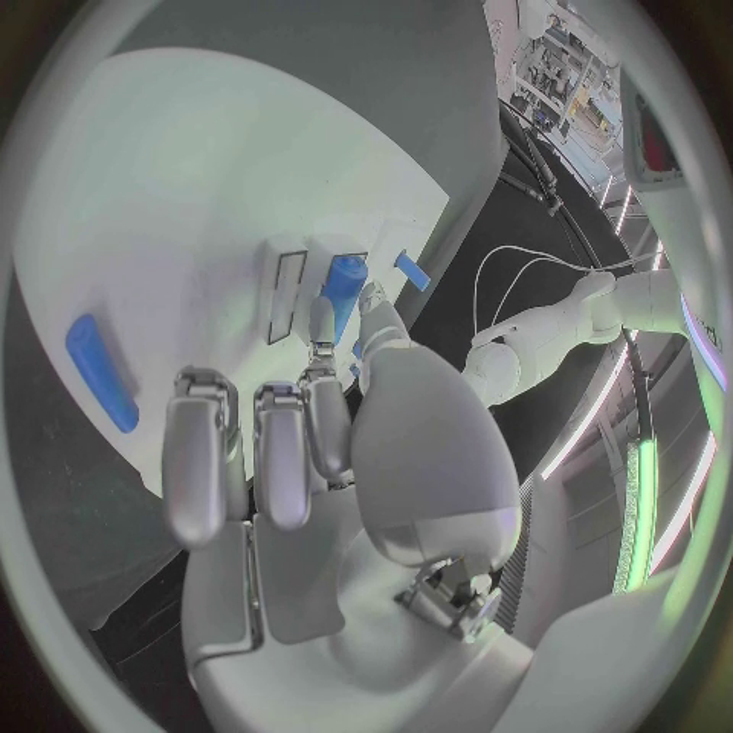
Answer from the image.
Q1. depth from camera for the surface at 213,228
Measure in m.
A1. I'd estimate 0.068 metres.

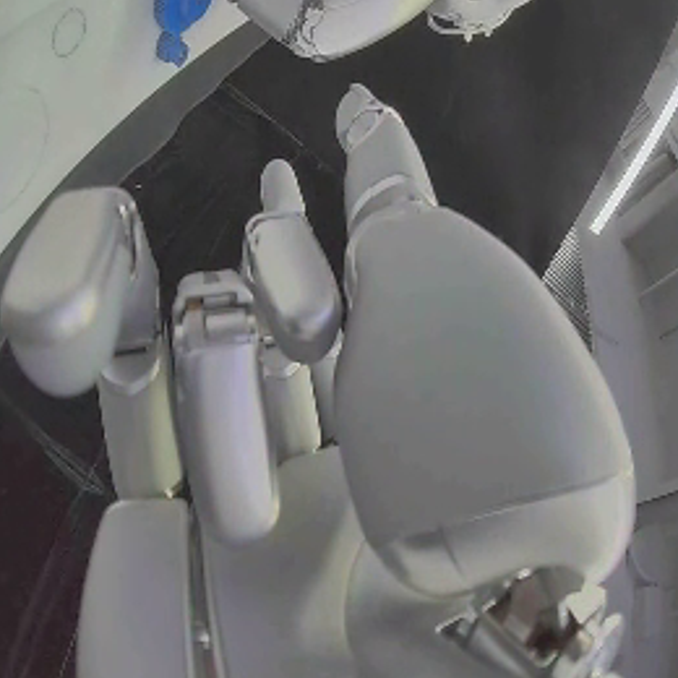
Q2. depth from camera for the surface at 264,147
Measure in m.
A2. I'd estimate 0.868 metres.

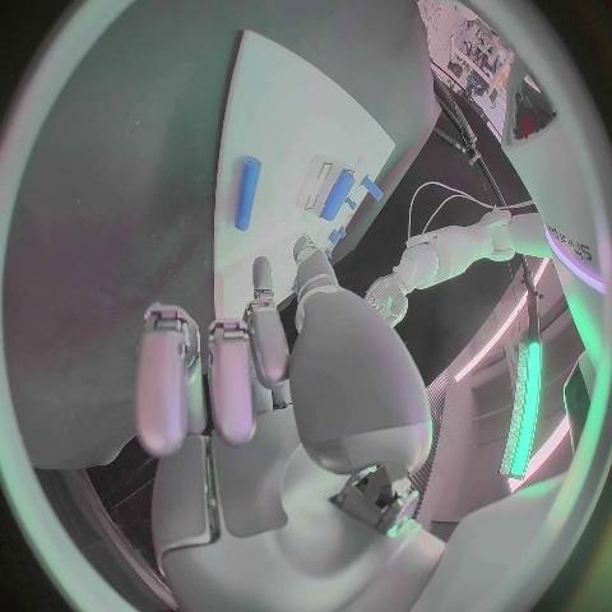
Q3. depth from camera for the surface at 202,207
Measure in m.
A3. I'd estimate 0.115 metres.

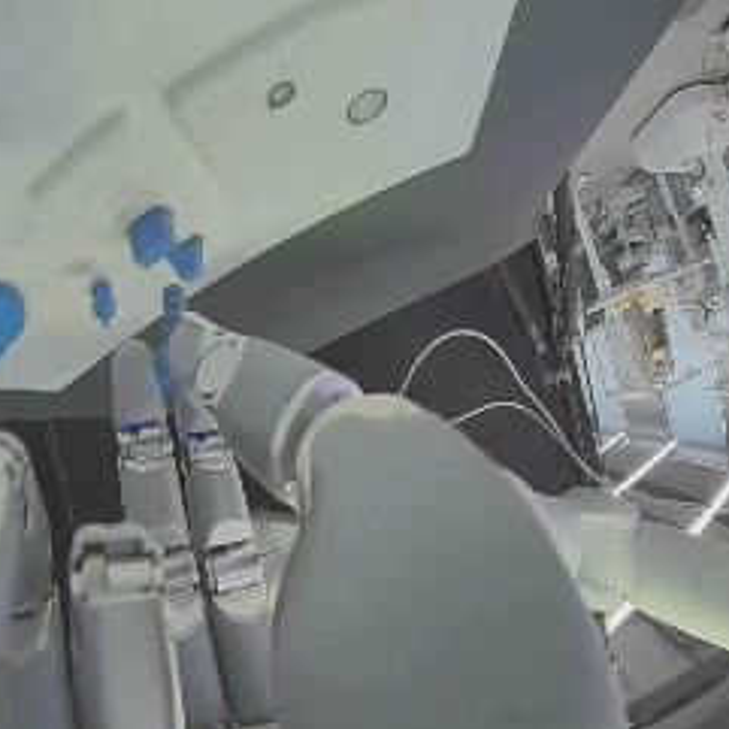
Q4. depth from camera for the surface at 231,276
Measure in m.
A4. I'd estimate 0.325 metres.

